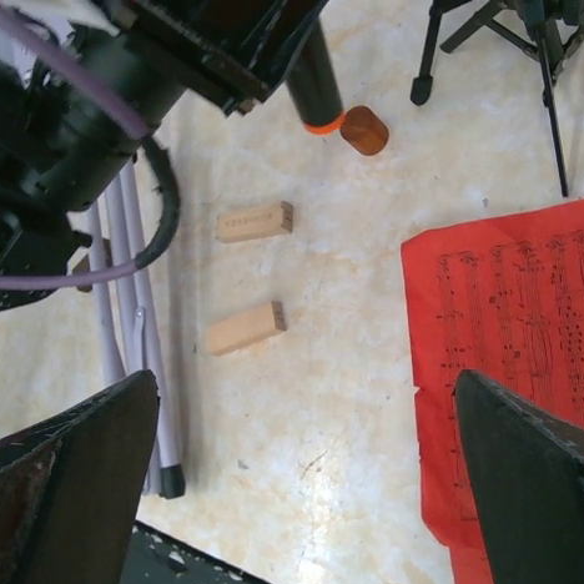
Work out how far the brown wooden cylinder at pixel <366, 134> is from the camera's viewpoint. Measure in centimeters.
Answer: 41.2
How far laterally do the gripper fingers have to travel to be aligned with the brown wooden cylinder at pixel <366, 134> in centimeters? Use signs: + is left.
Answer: -3.9
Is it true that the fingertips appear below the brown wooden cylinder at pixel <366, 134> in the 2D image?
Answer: yes
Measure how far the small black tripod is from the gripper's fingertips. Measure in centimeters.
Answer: 28.9
